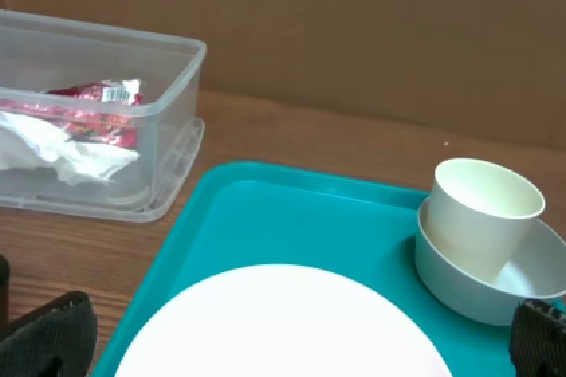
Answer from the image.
### To push the red snack wrapper located at [91, 126] off the nearer of the photo's left and right edges, which side of it do I poke, right or left?
right

### Would shoving the red snack wrapper located at [91, 126] leftward bring it closer to the middle of the picture?
no

